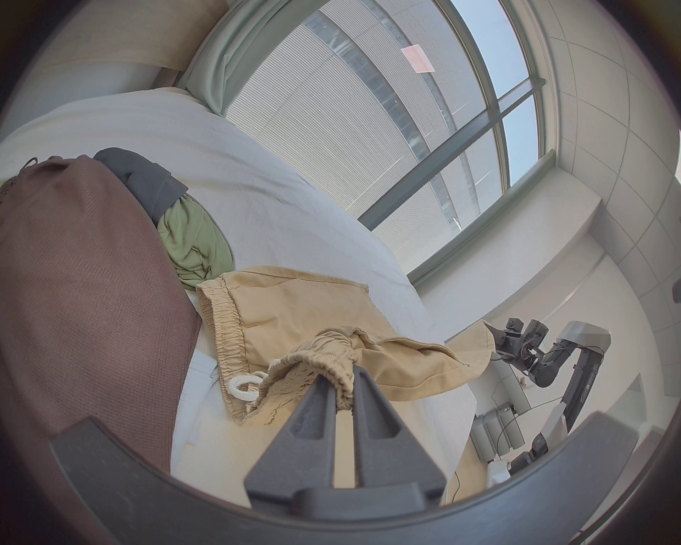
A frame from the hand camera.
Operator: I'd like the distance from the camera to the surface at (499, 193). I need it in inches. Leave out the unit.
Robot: 65.1
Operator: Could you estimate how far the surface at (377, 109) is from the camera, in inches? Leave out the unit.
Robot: 35.9
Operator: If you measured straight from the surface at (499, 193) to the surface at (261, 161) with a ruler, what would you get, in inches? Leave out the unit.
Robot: 98.8
